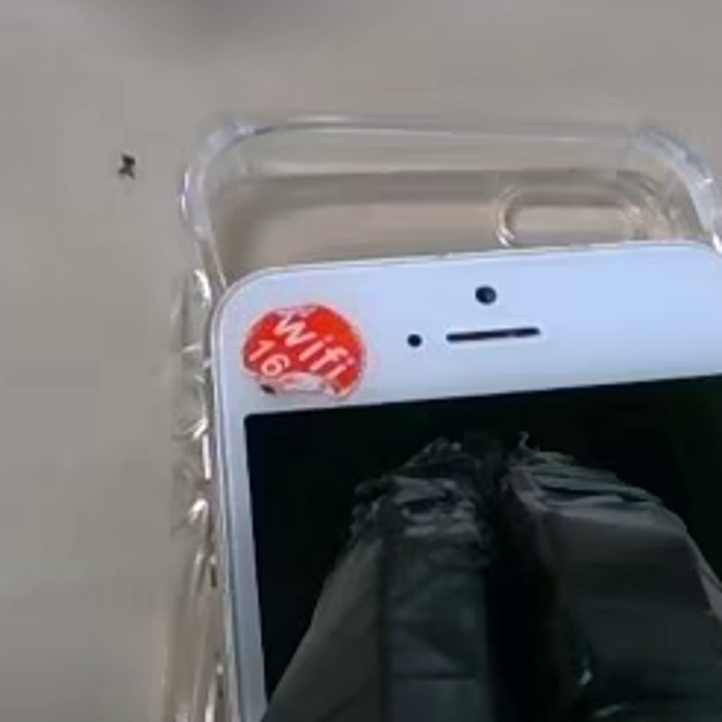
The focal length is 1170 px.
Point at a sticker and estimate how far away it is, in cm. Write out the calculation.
Pixel: (300, 347)
Edge pixels: (242, 349), (365, 349)
Size in the image = 365 - 242 = 123 px
Real size ≈ 1.2 cm
Distance from the camera = focal length · real size / size in the image = 1170 · 1.2 / 123 = 11.4 cm
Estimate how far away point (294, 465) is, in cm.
11.0
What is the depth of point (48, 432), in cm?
11.2
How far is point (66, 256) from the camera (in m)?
0.119
